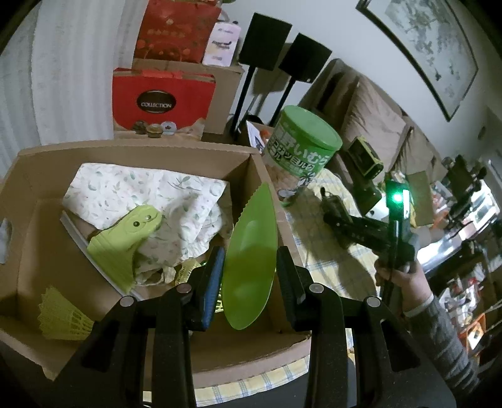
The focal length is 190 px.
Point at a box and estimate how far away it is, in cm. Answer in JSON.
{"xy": [227, 77], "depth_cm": 52.9}
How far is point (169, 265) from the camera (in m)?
0.181
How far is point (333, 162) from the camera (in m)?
0.757
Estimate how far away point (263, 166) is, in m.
0.230
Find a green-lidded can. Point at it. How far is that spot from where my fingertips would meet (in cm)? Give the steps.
Where the fingertips would meet: at (249, 252), depth ≈ 13.1 cm
Green-lidded can: at (302, 143), depth ≈ 23.9 cm
Ahead = object depth − fingertip depth = 23.9 − 13.1 = 10.8 cm
Right of the fingertips ≈ 6.9 cm
Down from the fingertips ≈ -11.1 cm
Distance = √(ahead² + right² + down²) = √(10.8² + 6.9² + (-11.1)²) = 17.0 cm
